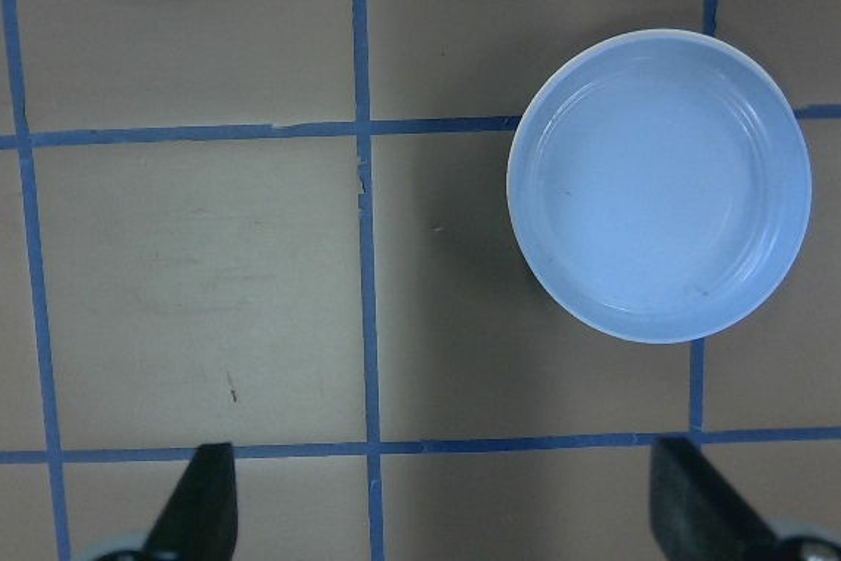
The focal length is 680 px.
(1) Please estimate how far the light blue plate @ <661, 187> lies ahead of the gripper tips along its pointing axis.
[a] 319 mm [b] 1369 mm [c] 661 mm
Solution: a
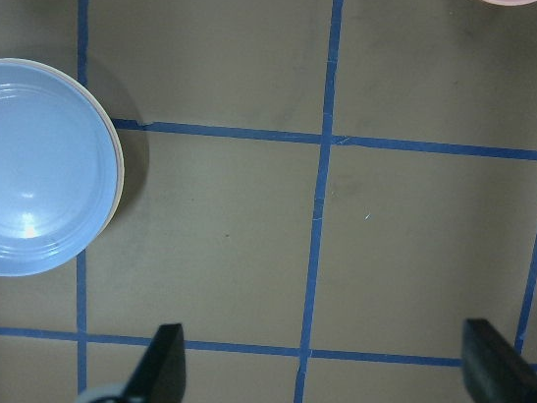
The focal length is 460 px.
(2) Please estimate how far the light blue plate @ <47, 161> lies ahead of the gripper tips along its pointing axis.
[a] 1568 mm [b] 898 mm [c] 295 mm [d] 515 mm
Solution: c
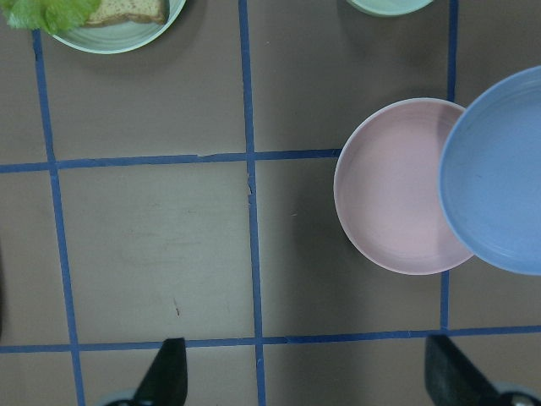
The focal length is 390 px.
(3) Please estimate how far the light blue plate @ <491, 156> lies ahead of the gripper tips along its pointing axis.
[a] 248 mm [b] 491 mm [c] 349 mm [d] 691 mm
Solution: a
